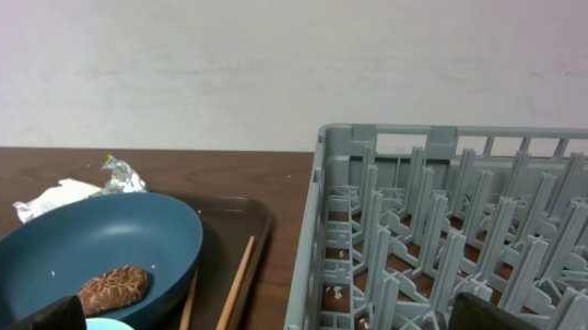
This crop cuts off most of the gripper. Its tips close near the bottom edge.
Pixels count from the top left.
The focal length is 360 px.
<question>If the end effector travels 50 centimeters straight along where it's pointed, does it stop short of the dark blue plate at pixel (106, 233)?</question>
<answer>no</answer>
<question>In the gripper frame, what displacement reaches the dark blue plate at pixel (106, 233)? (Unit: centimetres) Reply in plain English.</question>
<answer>You'd move 18.7 centimeters to the left, 13.5 centimeters down and 27.4 centimeters forward.</answer>
